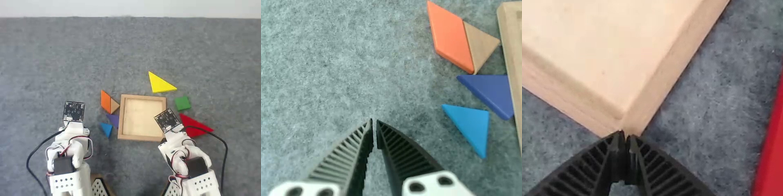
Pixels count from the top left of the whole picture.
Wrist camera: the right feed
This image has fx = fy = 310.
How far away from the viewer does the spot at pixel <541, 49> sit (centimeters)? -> About 13.0 cm from the camera.
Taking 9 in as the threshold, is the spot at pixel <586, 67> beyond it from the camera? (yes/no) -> no
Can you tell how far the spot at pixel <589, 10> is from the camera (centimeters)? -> Looks like 13.3 cm.
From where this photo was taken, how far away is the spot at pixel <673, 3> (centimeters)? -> Somewhere near 13.8 cm.
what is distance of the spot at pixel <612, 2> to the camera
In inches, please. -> Roughly 5.3 in.
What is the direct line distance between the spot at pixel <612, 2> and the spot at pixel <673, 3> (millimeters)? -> Best guess: 27 mm.
